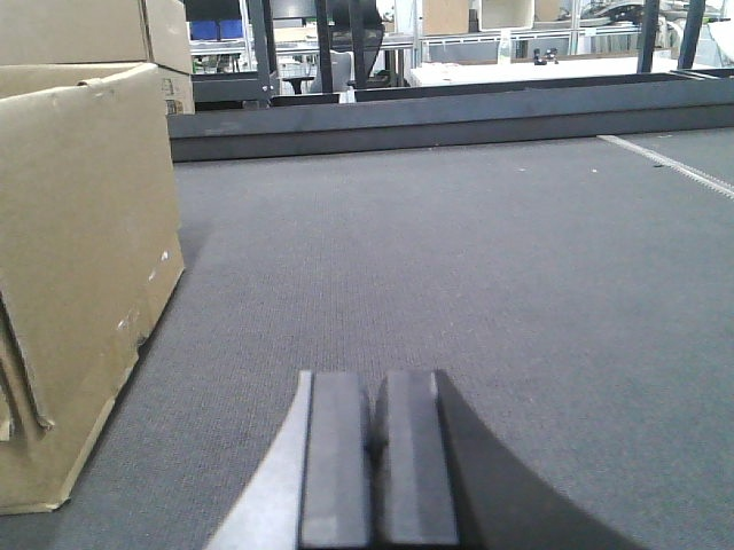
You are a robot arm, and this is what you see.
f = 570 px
Is the surface at (479, 285) or is the carton at (80, 264) the farther one from the camera?
(a) the surface at (479, 285)
(b) the carton at (80, 264)

a

What's the range from the camera to the surface at (537, 166)?
(a) 3.812 m
(b) 1.767 m
(c) 0.819 m

c

What distance is the surface at (56, 461) from the camera at?
(a) 0.292 m
(b) 0.166 m

a

If I'm looking through this camera, how far away is the surface at (572, 439)?
(a) 0.160 m
(b) 0.079 m
(c) 0.039 m
(d) 0.322 m

d

What's the range from the camera to the surface at (398, 209)?
(a) 1.033 m
(b) 1.540 m
(c) 0.693 m

c

